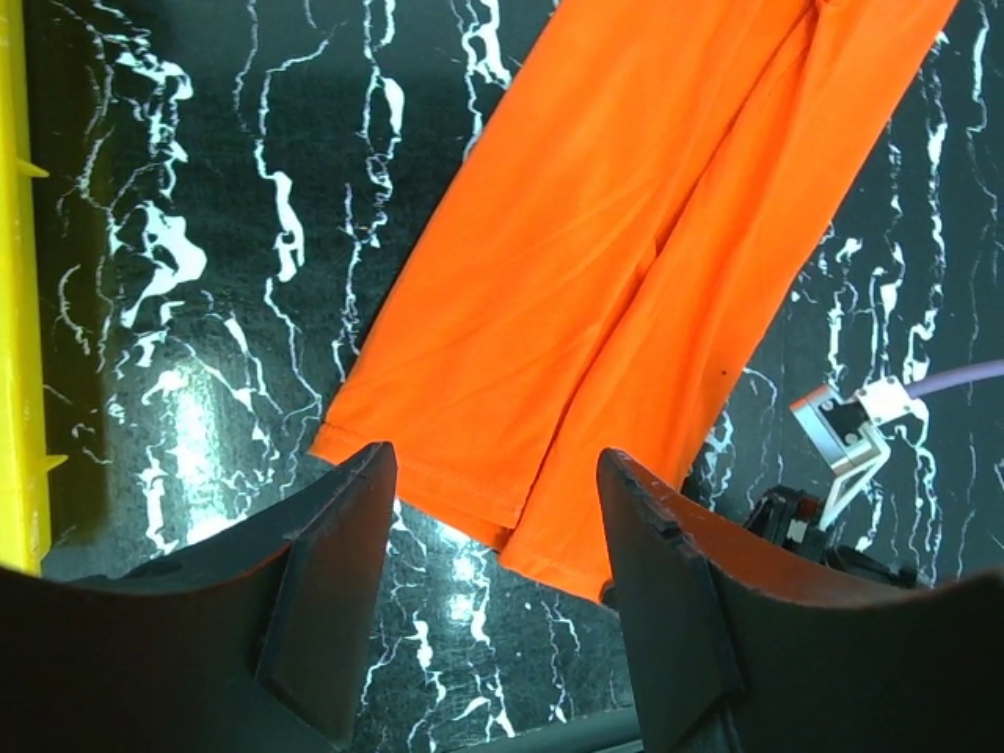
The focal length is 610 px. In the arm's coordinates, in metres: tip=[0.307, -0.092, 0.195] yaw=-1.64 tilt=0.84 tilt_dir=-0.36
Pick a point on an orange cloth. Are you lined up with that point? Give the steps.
Orange cloth: at (590, 289)
Where the gripper would land if lowered straight down: (395, 394)
Offset right in the image ≈ 0.107 m
Offset up in the image ≈ 0.058 m
Image right, in the arm's axes = (cos(yaw), sin(yaw)) = (cos(-1.64), sin(-1.64)) = (-0.069, -0.998)
Image up, in the arm's axes = (-sin(yaw), cos(yaw)) = (0.998, -0.069)
Move = offset right · image right + offset up · image up = 0.107 · (-0.069, -0.998) + 0.058 · (0.998, -0.069) = (0.051, -0.111) m
New position = tip + move = (0.307, -0.092) + (0.051, -0.111) = (0.358, -0.203) m
Length of the move = √(0.051² + (-0.111)²) = 0.122 m
Lined up (within 0.02 m)? 0.122 ≥ 0.02, so no
